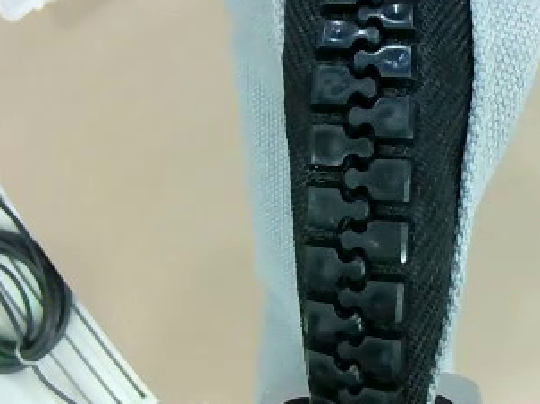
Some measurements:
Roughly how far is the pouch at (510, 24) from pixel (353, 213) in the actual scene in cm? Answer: Estimated: 4.0 cm.
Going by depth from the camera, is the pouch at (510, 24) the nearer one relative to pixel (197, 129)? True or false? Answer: True.
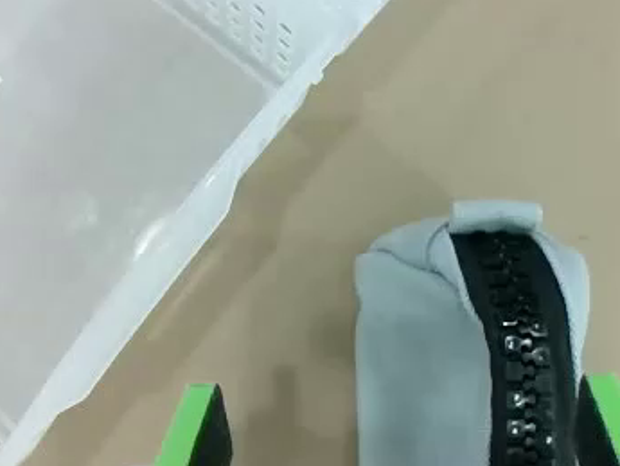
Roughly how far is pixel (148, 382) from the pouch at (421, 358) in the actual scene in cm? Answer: Estimated: 11.1 cm.
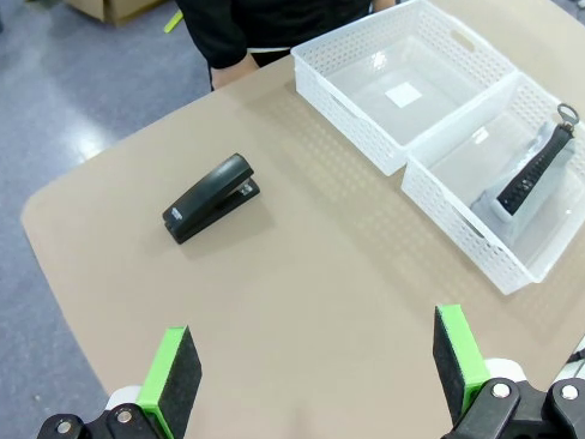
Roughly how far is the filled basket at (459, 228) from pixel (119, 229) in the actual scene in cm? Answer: Estimated: 40.5 cm.
